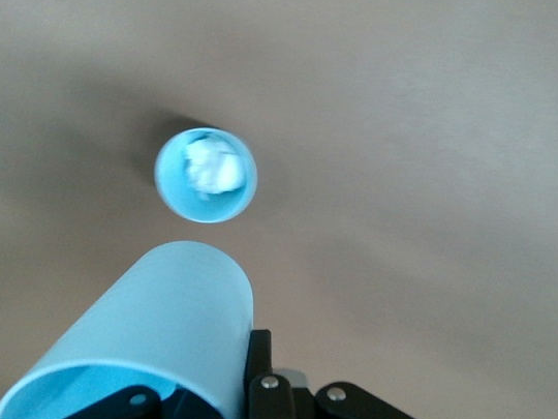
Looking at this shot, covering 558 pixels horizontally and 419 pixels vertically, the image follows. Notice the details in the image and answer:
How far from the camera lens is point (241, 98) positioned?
37.7 cm

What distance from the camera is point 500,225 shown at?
40.3cm

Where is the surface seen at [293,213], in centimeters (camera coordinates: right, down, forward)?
(1.5, 0.4, 40.8)

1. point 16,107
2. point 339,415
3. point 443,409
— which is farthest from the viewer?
point 443,409

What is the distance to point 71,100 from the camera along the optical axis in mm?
386

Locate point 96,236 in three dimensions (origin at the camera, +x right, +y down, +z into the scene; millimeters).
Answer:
(-195, 29, 425)

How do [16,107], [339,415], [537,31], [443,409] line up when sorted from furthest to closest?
1. [443,409]
2. [16,107]
3. [537,31]
4. [339,415]

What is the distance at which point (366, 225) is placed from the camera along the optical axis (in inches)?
16.07

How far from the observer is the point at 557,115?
37.0 cm

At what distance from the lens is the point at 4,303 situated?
17.93 inches

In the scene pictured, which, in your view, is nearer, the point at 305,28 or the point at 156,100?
the point at 305,28

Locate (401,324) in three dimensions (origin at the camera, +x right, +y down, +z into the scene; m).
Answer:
(0.133, 0.125, 0.438)

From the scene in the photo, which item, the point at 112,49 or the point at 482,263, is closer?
the point at 112,49

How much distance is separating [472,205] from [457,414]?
0.253 meters

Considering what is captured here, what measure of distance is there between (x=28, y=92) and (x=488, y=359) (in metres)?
0.559

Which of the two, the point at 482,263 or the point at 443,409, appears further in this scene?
the point at 443,409

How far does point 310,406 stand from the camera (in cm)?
11.4

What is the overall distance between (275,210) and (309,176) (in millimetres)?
49

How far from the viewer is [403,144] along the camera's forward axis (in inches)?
15.08

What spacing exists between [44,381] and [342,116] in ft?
1.051

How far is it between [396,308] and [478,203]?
13.9cm

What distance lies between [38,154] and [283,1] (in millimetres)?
286

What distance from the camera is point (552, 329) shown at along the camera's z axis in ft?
1.423
